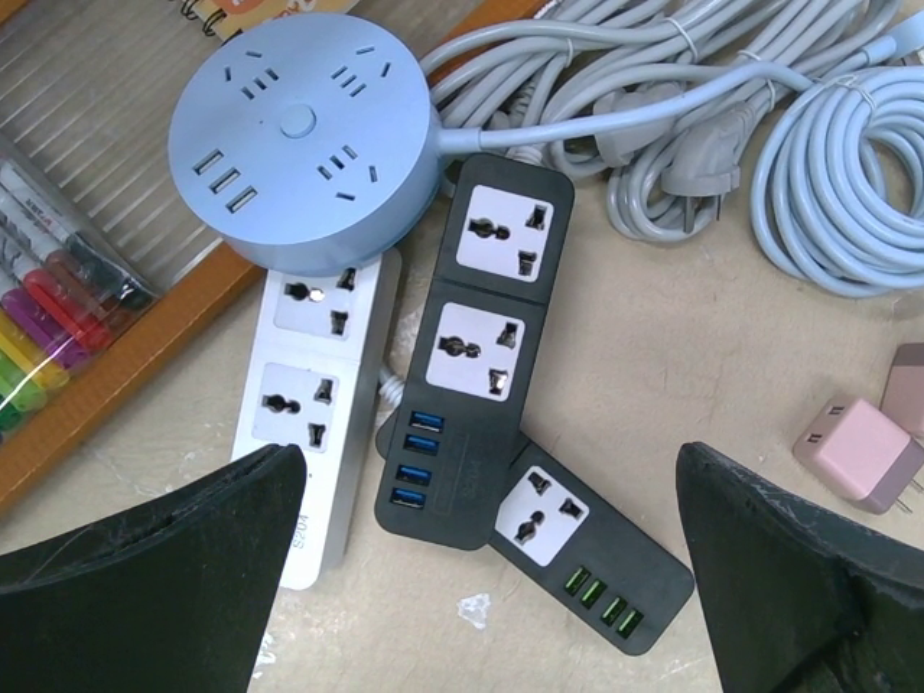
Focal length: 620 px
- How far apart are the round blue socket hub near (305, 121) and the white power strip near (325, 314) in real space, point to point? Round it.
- 8 cm.
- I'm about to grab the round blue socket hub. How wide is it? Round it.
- 10 cm.
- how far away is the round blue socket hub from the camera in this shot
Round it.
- 24 cm.
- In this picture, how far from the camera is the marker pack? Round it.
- 27 cm.
